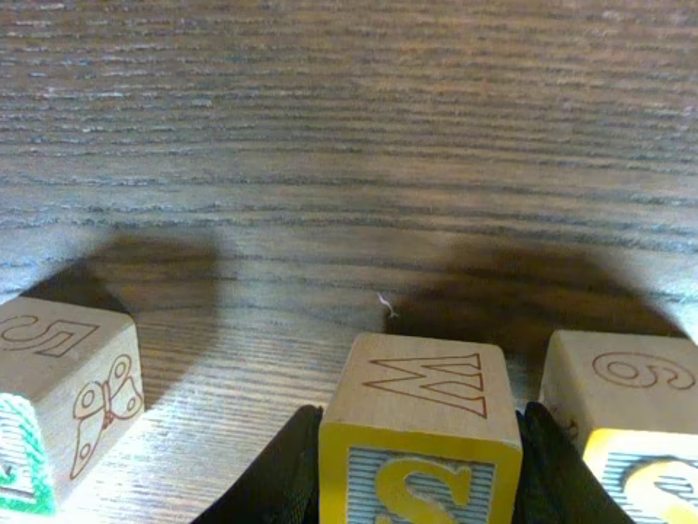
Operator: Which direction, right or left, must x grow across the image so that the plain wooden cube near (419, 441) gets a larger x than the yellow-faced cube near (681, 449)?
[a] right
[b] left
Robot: b
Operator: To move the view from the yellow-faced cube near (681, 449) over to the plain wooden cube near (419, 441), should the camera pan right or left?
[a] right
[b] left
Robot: b
